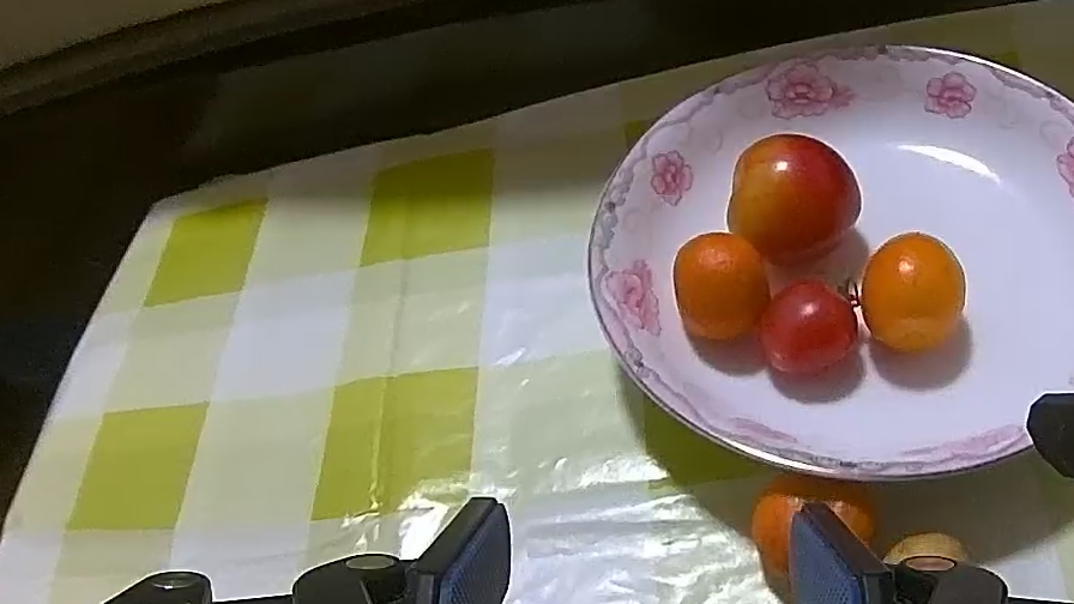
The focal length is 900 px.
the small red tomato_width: 0.030 meters.
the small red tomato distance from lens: 0.258 meters.
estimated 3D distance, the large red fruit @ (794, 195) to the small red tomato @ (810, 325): 0.044 meters.
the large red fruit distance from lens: 0.276 meters.
